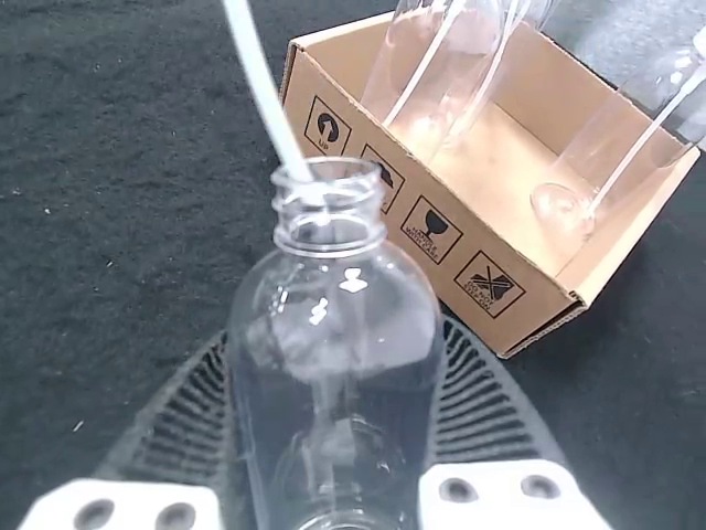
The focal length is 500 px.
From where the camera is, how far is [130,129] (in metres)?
0.222

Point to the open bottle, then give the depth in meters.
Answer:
(331,353), 0.114 meters

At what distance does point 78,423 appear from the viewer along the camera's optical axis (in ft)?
0.501

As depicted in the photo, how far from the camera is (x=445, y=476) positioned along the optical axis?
9.4 centimetres

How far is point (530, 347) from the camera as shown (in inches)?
8.55

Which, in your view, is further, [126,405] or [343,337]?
[126,405]

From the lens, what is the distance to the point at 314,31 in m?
0.305

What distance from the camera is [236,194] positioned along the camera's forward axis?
0.715ft

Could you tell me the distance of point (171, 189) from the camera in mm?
210

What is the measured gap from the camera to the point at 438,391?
0.403ft

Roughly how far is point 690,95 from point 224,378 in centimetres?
20.4

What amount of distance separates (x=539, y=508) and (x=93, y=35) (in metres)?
0.273

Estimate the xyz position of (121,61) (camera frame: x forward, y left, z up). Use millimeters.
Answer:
(244, 109, 96)

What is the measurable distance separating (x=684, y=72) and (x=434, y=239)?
11.9 cm

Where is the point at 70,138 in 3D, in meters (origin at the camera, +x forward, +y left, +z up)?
(0.210, 0.115, 0.050)

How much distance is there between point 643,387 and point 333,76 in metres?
0.196

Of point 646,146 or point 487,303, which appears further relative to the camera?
point 646,146

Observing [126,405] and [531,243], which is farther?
[531,243]
